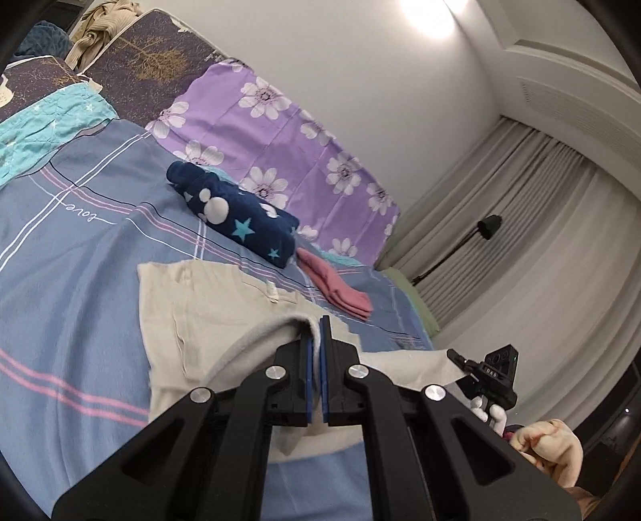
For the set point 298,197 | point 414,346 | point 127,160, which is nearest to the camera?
point 127,160

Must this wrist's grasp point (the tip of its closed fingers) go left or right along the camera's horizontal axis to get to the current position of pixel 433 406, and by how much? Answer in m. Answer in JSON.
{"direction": "right", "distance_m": 0.035}

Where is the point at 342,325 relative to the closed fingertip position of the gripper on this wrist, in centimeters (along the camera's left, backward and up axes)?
(-5.6, -42.5, -11.3)

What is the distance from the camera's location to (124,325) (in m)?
0.201

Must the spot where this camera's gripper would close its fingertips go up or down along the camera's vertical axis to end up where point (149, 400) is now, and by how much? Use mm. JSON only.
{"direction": "down", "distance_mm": 98}

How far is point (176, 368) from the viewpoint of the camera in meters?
0.214

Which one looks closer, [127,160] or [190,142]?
[127,160]

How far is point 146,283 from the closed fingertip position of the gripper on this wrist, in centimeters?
25.2

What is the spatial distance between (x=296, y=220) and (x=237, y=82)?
0.753m

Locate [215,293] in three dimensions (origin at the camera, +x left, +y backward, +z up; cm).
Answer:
(15.8, -35.6, -5.0)

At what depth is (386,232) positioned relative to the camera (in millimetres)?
1554

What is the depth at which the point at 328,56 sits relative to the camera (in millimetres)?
963

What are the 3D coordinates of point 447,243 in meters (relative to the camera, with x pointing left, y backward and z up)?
(-0.872, -1.505, 0.121)

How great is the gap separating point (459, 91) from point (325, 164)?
4.037 feet

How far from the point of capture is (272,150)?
3.349 feet

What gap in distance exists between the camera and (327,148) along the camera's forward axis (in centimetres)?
117.8

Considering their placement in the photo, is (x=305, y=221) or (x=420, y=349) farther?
(x=305, y=221)

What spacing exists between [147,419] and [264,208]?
1.713 feet

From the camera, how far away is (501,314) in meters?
1.067

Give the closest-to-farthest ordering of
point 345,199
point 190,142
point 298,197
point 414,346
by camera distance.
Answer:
1. point 190,142
2. point 414,346
3. point 298,197
4. point 345,199

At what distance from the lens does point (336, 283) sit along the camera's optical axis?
2.098 feet

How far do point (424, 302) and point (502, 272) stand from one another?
54.6cm

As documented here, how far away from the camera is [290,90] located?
1028 millimetres

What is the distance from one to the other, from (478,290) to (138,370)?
1533 mm

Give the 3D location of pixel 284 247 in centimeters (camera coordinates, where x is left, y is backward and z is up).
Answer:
(7.9, -57.2, 3.3)

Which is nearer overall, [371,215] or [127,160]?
[127,160]

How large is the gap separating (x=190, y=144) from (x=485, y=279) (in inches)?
64.29
